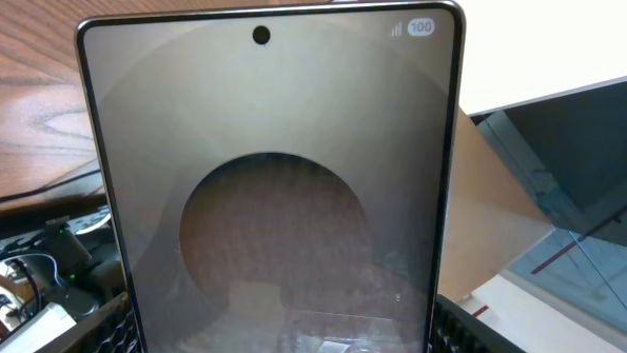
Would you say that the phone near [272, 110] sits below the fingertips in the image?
No
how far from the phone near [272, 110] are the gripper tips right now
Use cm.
Roughly 5.6 centimeters
